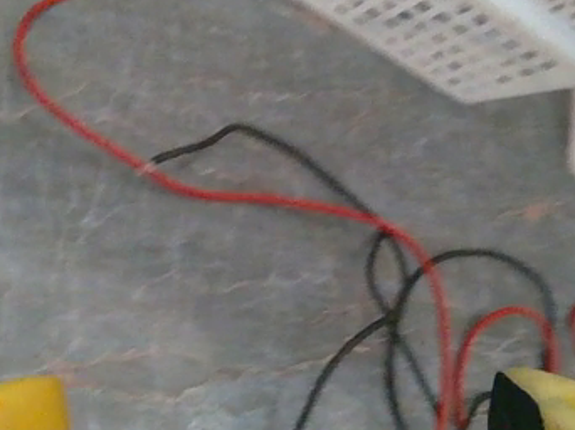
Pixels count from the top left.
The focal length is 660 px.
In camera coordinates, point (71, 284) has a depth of 24.3 centimetres.
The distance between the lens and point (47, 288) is 23.8 centimetres.
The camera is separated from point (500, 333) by 34.2 centimetres.
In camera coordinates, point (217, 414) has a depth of 25.8 centimetres.
